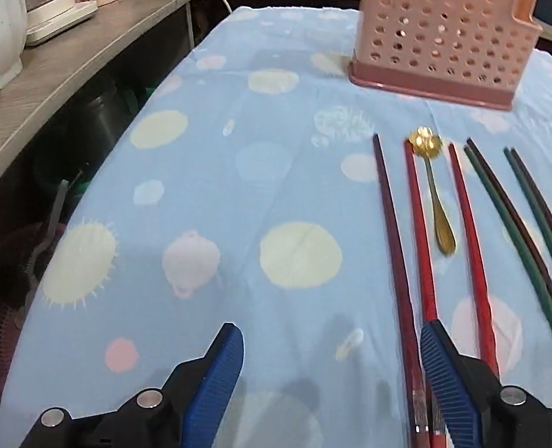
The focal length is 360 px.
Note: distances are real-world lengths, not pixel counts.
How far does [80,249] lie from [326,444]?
0.621 feet

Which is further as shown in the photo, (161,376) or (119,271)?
(119,271)

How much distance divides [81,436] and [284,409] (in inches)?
4.05

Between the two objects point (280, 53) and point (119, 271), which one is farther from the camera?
point (280, 53)

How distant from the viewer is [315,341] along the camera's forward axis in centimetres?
17.0

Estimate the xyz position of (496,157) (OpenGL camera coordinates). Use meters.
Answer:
(0.185, 0.058, -0.258)

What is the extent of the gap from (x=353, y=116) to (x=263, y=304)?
0.187 m

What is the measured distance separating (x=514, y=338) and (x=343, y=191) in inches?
5.66

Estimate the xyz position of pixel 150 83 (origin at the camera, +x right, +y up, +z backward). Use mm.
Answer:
(-293, 316, -739)

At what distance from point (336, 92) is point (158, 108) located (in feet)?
0.555

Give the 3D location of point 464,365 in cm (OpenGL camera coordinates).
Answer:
(5.0, -3.9, -8.2)

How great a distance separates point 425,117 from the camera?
0.959 ft

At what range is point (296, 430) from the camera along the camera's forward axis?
14.2 centimetres

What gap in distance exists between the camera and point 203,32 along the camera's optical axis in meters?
0.744

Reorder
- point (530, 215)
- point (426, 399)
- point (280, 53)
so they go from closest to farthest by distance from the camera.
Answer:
point (426, 399) < point (530, 215) < point (280, 53)

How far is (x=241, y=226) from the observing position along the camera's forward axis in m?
0.220

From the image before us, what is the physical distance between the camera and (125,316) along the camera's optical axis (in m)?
0.183

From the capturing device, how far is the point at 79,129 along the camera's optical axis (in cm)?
53.4

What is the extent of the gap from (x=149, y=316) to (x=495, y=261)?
208mm

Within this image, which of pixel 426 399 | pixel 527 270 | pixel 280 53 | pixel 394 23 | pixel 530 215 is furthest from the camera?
pixel 280 53

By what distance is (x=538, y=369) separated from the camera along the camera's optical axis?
0.145 m

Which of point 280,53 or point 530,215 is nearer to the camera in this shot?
point 530,215

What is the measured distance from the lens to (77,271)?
0.667 feet
